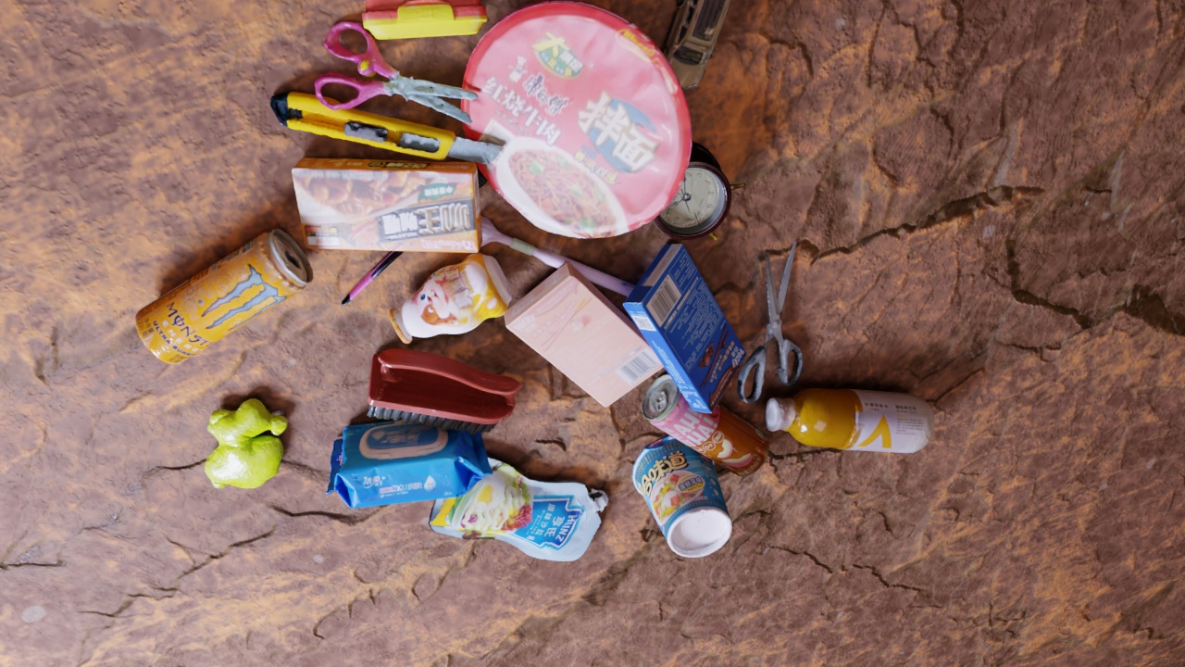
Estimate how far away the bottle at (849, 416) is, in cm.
94.4
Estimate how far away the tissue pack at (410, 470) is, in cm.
84.3
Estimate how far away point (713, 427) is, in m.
0.889
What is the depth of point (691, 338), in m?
0.826
